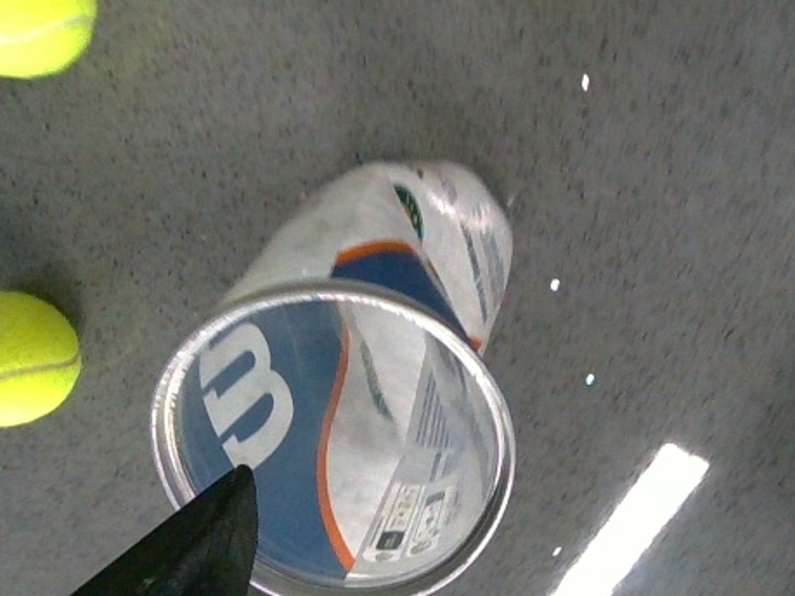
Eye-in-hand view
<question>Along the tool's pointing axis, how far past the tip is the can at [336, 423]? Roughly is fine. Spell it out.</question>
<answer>fifty-seven millimetres</answer>
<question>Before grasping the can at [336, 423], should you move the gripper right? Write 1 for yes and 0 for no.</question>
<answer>0</answer>
